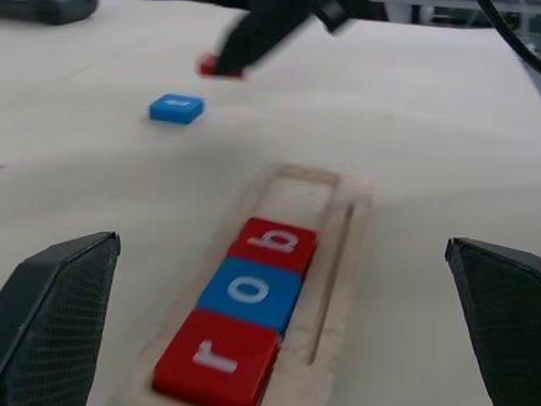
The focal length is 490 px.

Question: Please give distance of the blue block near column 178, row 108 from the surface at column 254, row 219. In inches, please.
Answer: Approximately 6.4 inches.

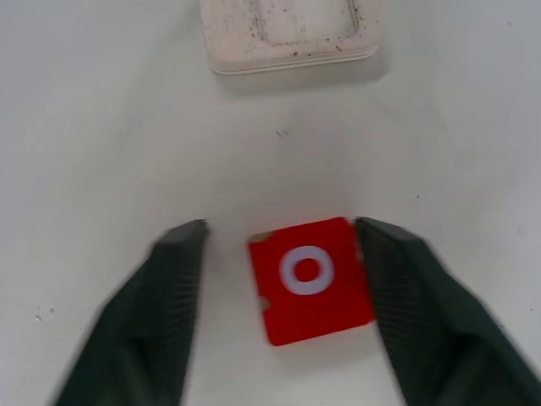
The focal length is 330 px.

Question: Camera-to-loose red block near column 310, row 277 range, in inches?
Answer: Approximately 4.0 inches.

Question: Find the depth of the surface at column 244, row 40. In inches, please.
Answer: Approximately 4.4 inches.

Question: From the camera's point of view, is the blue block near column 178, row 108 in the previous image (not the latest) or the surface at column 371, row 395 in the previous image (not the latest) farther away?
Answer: The blue block near column 178, row 108 in the previous image (not the latest).

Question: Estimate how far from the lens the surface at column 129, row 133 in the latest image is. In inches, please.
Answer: Approximately 4.8 inches.

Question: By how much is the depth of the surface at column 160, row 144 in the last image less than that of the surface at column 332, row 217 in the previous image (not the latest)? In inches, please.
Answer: 5.4 inches.

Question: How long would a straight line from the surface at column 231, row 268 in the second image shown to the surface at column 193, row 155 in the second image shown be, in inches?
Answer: Approximately 1.7 inches.

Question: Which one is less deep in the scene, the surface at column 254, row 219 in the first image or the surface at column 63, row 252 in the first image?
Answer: The surface at column 63, row 252 in the first image.

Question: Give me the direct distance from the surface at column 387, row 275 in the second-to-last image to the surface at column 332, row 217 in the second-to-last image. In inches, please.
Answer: Approximately 1.8 inches.

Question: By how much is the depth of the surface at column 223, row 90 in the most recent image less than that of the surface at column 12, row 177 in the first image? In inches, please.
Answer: 6.1 inches.

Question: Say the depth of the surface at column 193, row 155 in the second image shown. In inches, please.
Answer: Approximately 4.7 inches.

